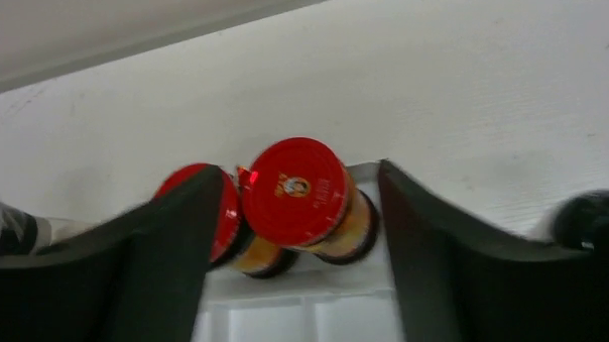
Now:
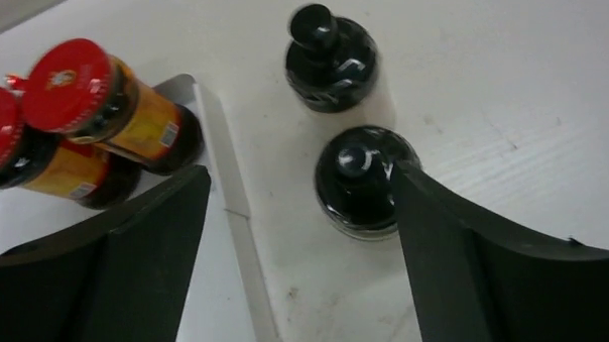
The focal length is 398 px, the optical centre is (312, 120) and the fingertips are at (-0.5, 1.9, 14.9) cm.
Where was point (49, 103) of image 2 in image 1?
[280, 212]
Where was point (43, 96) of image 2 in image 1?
[274, 201]
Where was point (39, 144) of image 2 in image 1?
[248, 235]
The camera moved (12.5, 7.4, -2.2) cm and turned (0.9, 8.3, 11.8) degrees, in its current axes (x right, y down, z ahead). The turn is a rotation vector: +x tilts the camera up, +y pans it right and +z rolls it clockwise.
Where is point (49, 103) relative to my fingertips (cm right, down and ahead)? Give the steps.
In image 1: (280, 212)
Lens distortion: small
With the camera's turn undone = (280, 212) rotated by (-0.9, -8.3, -11.8) degrees = (242, 231)
Disparity in x = 242 − 49 = 193 px
Pixels from centre = 242 − 312 = -70 px
Depth = (focal length × move right − pixels from centre × move ahead) ÷ disparity = (398 × 12.5 − (-70) × (-2.2)) ÷ 193 = (4975 − 154) ÷ 193 = 4821 ÷ 193 = 25.0 cm
Right of the camera ≈ -16.7 cm
Down from the camera ≈ -1.1 cm
Offset = (right, down, depth) − fingertips = (-16.7, -1.1, 25.0) − (-0.5, 1.9, 14.9) = (-16.2, -3.0, 10.1) cm
Is that point where the fingertips would close? no
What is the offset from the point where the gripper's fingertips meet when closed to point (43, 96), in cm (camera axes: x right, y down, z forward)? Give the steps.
In image 1: (274, 201)
Lens distortion: small
With the camera's turn undone = (274, 201) rotated by (-0.9, -8.3, -11.8) degrees = (233, 222)
Disparity in x = 233 − 43 = 190 px
Pixels from centre = 233 − 312 = -79 px
Depth = (focal length × move right − pixels from centre × move ahead) ÷ disparity = (398 × 12.5 − (-79) × (-2.2)) ÷ 190 = (4975 − 173.8) ÷ 190 = 4801.2 ÷ 190 = 25.3 cm
Right of the camera ≈ -17.3 cm
Down from the camera ≈ -1.6 cm
Offset = (right, down, depth) − fingertips = (-17.3, -1.6, 25.3) − (-0.5, 1.9, 14.9) = (-16.8, -3.5, 10.4) cm
Is that point where the fingertips would close? no
